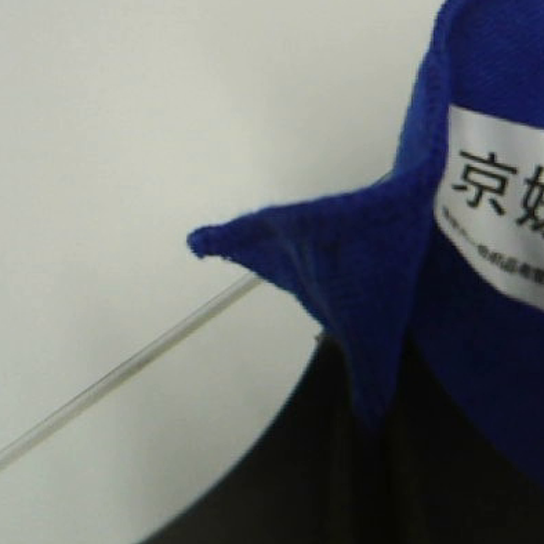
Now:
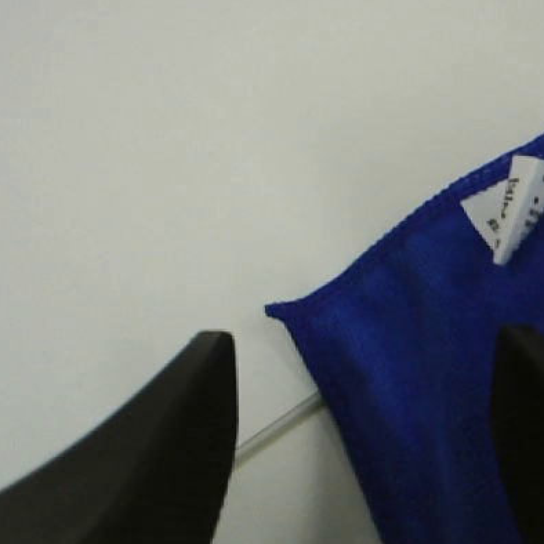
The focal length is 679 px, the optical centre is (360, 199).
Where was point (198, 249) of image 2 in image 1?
[37, 214]
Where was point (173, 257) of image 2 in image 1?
[12, 222]
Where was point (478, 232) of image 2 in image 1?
moved
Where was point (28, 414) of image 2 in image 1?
out of view
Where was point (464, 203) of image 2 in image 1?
moved
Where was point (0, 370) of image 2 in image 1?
out of view
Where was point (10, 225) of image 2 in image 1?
out of view
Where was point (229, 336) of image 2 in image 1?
on the gripper
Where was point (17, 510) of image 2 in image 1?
on the gripper
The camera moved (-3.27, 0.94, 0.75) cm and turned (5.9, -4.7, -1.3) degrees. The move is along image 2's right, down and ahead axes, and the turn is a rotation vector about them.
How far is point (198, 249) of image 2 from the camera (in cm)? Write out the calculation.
In image 1: (37, 214)
Lens distortion: small
Corrected for the turn = (37, 214) rotated by (-5.9, 4.7, 1.3) degrees = (100, 276)
Disparity in x = 100 − 198 = -98 px
Pixels from centre = 100 − 360 = -260 px
Depth = (focal length × move right − pixels from centre × move ahead) ÷ disparity = (679 × (-3.27) − (-260) × 0.75) ÷ (-98) = (-2220.33 − (-195)) ÷ (-98) = -2025.33 ÷ (-98) = 20.7 cm
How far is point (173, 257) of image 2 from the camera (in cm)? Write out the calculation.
In image 1: (12, 222)
Lens distortion: small
Corrected for the turn = (12, 222) rotated by (-5.9, 4.7, 1.3) degrees = (76, 283)
Disparity in x = 76 − 173 = -97 px
Pixels from centre = 76 − 360 = -284 px
Depth = (focal length × move right − pixels from centre × move ahead) ÷ disparity = (679 × (-3.27) − (-284) × 0.75) ÷ (-97) = (-2220.33 − (-213)) ÷ (-97) = -2007.33 ÷ (-97) = 20.7 cm
